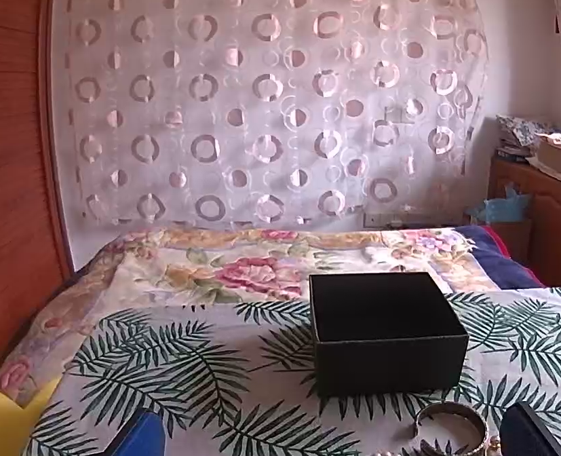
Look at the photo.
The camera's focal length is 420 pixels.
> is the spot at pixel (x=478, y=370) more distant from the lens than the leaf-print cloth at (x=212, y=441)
Yes.
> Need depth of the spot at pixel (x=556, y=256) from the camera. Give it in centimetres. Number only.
161.6
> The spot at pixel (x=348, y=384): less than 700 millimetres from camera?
Yes.
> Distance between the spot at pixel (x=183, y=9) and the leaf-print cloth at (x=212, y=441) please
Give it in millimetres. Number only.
2147
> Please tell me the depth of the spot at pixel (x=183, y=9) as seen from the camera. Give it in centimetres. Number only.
192.7
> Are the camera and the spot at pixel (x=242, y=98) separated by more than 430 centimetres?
No.
